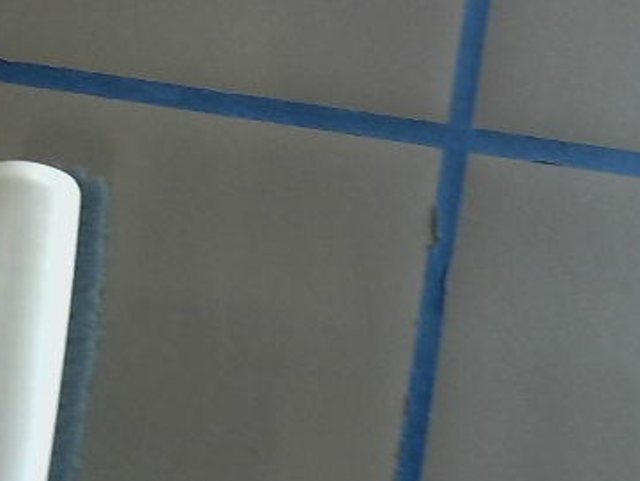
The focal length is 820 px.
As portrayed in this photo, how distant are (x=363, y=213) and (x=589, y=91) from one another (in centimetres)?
10.4

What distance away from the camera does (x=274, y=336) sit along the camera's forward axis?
0.332 meters

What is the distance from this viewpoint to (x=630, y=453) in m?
0.331

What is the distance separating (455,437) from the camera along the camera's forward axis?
32.9cm

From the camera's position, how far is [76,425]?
323mm

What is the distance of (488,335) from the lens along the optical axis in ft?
1.096

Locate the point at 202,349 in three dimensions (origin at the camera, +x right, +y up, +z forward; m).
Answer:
(-0.048, -0.045, 0.330)

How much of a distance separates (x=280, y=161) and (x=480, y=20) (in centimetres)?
10.0

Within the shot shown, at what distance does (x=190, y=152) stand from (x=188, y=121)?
14mm

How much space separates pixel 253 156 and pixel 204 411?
0.350ft

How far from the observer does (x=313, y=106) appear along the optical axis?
0.342 m

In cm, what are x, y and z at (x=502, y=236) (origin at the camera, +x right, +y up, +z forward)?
(7.3, 0.2, 33.9)

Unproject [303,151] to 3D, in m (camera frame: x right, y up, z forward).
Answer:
(-0.007, 0.037, 0.340)

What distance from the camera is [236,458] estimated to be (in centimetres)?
32.6

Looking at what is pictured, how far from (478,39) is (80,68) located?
165 millimetres

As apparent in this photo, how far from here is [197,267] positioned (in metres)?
0.334

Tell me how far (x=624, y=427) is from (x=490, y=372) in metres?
0.055

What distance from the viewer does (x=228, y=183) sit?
338mm
